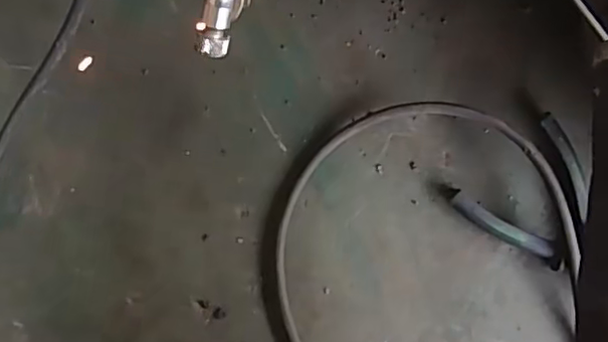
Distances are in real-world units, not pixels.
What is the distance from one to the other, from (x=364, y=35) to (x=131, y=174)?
240 mm

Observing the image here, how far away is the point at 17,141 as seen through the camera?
54.2 centimetres

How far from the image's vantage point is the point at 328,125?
0.539 metres

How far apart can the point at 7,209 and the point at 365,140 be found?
0.315 meters

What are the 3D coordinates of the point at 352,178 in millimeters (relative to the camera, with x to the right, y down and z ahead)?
(43, 5, 539)

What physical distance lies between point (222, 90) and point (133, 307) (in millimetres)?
200

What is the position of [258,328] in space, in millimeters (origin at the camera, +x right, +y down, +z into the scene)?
(-38, 132, 540)

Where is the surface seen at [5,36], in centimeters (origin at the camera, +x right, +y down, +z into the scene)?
(-26.7, -12.2, 55.1)

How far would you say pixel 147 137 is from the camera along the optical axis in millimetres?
548

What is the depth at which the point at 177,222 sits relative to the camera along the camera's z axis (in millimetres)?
545

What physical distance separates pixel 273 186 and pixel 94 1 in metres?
0.231

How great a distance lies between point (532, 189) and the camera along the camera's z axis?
0.529 metres

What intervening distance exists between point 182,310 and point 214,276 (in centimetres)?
3.9

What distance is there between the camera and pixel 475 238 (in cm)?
53.2

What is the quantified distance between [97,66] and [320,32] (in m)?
0.199

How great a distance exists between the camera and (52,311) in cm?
54.3

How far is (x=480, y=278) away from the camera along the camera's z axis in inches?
20.98

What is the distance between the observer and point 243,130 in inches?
21.37
